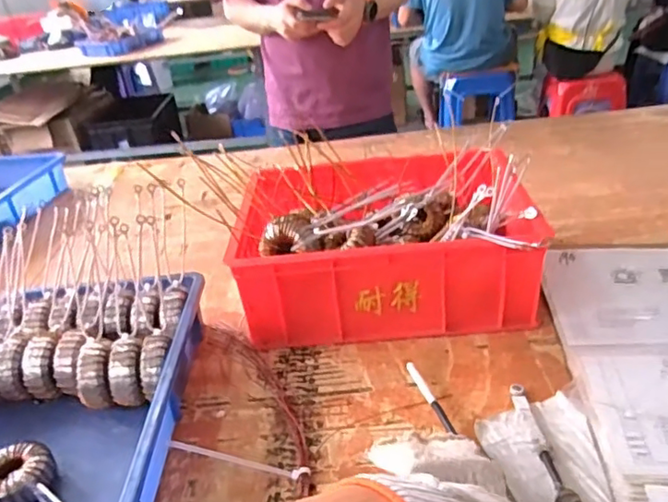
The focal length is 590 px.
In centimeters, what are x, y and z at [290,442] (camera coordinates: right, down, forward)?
(-4.9, 21.3, 65.9)

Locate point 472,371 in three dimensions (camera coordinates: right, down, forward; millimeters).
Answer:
(170, 147, 727)

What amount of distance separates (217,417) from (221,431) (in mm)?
24

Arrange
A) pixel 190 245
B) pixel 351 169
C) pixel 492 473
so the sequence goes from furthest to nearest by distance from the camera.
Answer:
1. pixel 190 245
2. pixel 351 169
3. pixel 492 473

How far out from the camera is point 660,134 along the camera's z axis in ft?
4.13

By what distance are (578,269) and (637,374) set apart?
243 mm

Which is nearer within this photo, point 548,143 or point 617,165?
point 617,165

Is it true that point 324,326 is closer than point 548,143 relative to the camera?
Yes

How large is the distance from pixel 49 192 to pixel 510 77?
201.0cm

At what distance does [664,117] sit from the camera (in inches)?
53.53

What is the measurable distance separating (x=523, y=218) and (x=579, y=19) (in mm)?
1968

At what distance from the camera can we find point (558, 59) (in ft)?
8.29

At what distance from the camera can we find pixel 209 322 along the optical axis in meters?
0.87

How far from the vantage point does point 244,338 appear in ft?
2.72

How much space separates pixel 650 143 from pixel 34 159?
4.515ft

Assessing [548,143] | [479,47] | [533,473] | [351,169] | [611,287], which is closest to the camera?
[533,473]

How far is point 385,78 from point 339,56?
0.555 feet

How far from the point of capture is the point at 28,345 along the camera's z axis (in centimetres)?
72.3

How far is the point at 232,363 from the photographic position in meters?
0.78

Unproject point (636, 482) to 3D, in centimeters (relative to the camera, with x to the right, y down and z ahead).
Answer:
(27.4, 20.9, 53.8)

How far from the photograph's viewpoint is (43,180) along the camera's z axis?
1.28m

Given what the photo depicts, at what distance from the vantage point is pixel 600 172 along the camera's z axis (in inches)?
44.21

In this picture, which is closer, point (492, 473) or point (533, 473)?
point (492, 473)
